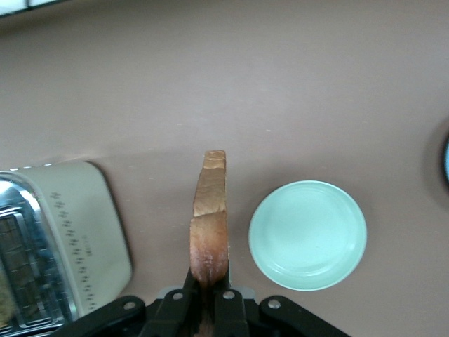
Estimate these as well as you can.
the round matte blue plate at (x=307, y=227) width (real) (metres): 0.203
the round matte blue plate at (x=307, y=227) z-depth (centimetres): 48.6
